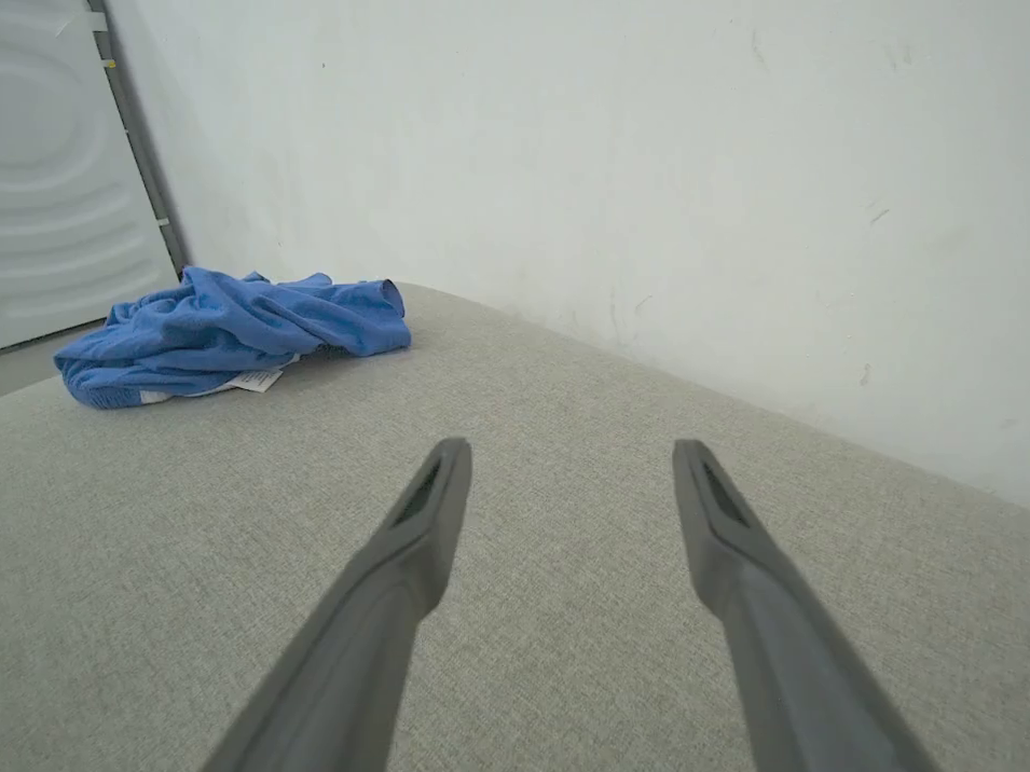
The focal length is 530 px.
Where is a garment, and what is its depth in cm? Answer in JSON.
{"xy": [227, 329], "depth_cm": 33.2}
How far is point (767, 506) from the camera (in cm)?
28.1
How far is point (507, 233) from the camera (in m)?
0.657
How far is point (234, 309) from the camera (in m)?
0.332
